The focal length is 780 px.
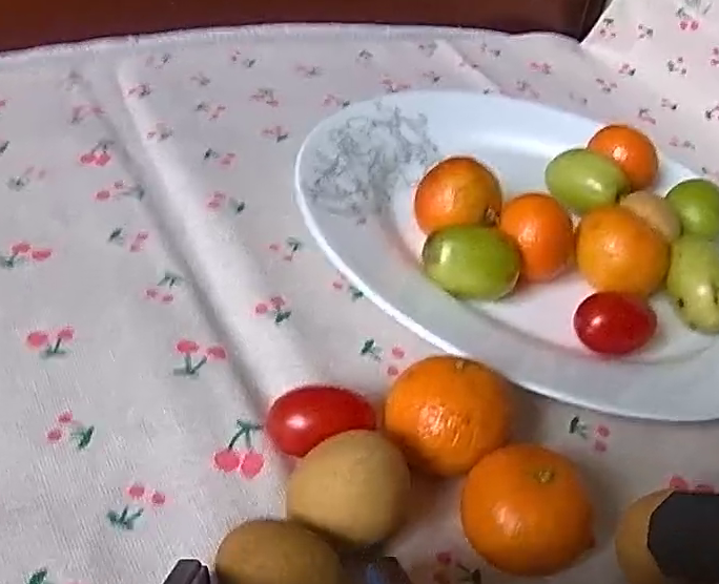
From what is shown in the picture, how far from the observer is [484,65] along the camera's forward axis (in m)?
0.436

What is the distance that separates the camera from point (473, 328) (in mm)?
235

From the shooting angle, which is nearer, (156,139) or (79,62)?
(156,139)

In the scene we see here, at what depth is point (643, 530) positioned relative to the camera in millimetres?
169

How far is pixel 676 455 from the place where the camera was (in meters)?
0.223

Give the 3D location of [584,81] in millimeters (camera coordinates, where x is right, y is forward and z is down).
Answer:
(139, 458, -131)

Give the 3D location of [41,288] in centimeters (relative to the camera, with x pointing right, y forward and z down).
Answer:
(-10.0, 23.3, -0.3)

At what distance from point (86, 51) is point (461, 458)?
28.2cm

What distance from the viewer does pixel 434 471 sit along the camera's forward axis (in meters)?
0.193

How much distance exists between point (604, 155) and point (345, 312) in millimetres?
138

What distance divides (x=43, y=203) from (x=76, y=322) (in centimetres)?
7.0

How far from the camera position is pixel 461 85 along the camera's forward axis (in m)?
0.411

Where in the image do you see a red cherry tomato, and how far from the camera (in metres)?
(615, 322), 0.238 metres

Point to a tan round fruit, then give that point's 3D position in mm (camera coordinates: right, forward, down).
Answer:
(350,489), at (-2, 167, 43)

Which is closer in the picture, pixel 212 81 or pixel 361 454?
pixel 361 454

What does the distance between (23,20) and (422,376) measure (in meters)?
0.277

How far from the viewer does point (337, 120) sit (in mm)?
320

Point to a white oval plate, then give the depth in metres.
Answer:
(365, 158), 0.307 metres

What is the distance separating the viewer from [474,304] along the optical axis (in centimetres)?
25.5

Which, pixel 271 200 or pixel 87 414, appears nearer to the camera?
pixel 87 414
